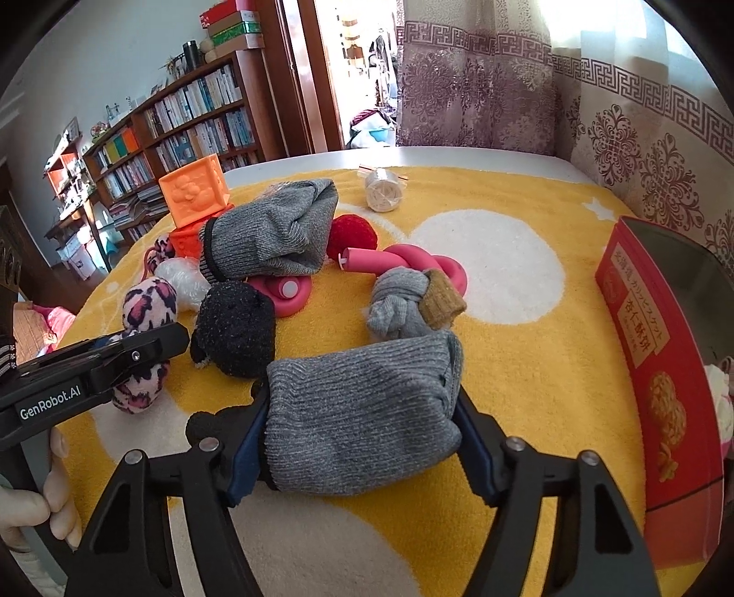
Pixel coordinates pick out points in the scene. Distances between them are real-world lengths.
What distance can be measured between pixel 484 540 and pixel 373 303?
0.435ft

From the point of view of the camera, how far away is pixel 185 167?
0.187m

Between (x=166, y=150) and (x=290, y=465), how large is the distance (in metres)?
1.861

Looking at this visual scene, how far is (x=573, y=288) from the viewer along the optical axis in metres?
0.172

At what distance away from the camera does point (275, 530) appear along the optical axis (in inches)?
3.77

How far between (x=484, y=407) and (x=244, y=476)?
0.114 meters

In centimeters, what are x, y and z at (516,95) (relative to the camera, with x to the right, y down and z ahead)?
(28.8, -40.4, 34.2)

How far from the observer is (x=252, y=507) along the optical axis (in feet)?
0.342

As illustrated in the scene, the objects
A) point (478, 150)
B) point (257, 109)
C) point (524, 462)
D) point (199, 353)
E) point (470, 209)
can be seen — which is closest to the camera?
point (524, 462)

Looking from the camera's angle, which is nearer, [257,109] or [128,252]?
[128,252]

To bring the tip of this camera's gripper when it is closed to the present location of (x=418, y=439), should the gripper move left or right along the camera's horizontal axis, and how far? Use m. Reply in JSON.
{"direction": "right", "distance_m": 0.018}

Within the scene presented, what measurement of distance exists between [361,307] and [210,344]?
0.324ft

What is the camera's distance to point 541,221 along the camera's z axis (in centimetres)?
23.7

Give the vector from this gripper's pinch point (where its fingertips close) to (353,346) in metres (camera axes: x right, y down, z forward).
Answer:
(-0.005, -0.017, 0.037)

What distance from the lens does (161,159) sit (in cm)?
119.9

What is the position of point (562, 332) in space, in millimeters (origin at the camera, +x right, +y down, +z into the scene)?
(130, 12, 148)

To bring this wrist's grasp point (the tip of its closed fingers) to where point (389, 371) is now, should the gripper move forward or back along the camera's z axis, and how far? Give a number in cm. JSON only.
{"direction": "back", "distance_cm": 3.5}

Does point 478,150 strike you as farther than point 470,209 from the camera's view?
Yes

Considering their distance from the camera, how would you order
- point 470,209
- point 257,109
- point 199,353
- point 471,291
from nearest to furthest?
point 199,353 < point 471,291 < point 470,209 < point 257,109

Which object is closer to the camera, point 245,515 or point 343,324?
point 245,515

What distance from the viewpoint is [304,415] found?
0.093 metres

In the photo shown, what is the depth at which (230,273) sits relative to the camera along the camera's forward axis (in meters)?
0.173

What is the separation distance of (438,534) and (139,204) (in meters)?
2.297

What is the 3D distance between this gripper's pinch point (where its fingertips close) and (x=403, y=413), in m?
0.043

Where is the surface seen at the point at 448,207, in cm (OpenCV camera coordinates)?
(9.1, -11.0, 27.0)

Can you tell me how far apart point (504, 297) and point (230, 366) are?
17.8 centimetres

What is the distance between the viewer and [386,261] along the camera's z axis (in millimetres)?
178
